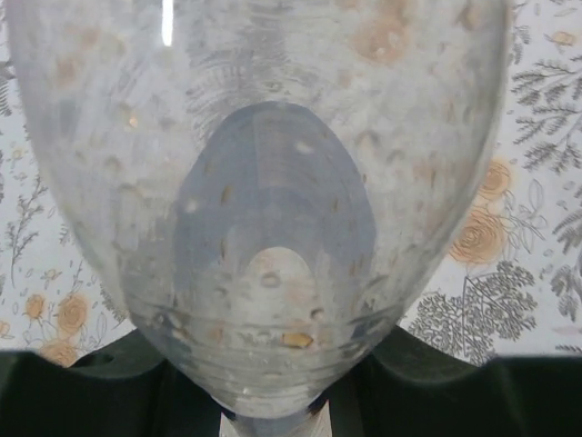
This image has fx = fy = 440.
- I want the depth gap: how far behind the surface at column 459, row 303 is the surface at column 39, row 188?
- approx. 113 millimetres
